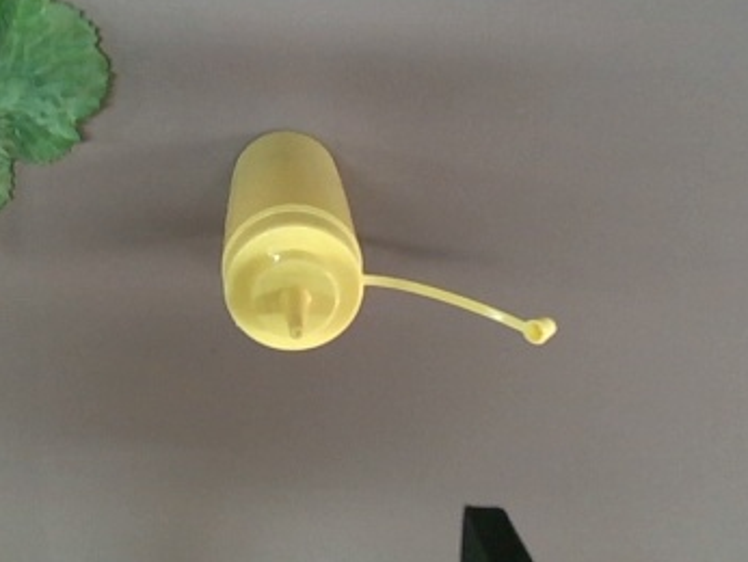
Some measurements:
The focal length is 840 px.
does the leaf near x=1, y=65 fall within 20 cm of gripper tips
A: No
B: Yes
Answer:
A
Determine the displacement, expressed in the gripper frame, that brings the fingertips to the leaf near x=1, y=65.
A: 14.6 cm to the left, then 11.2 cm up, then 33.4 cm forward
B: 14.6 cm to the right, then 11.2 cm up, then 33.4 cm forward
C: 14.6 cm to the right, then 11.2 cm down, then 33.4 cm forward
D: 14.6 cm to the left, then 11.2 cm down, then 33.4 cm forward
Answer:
A
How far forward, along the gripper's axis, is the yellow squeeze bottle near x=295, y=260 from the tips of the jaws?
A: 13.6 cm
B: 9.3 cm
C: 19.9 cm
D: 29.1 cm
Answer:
C
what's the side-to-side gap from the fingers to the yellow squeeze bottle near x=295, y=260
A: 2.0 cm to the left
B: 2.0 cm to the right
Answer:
B
